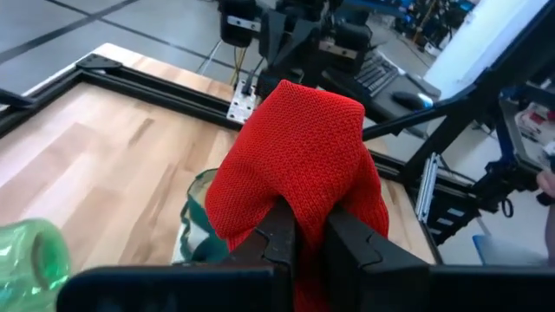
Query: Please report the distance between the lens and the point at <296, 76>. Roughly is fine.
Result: Roughly 52 cm.
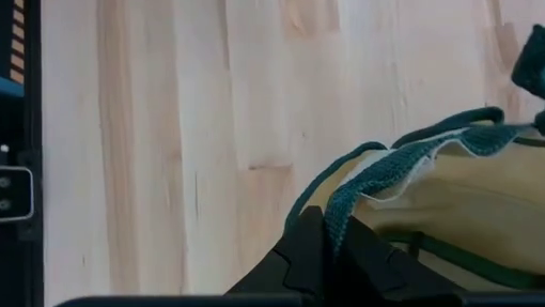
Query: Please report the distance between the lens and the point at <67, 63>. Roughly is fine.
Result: Roughly 33 cm.
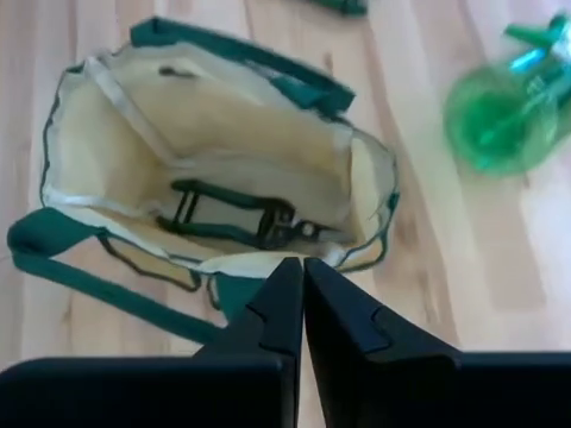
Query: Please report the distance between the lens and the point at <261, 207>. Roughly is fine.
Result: Roughly 34 cm.
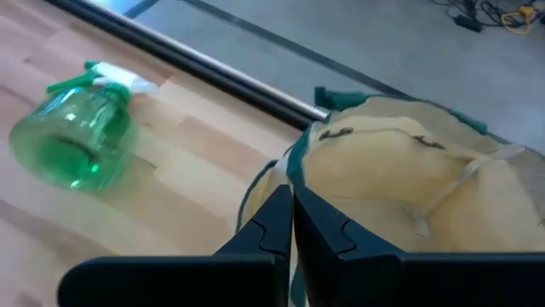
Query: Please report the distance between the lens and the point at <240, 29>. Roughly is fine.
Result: Roughly 172 cm.
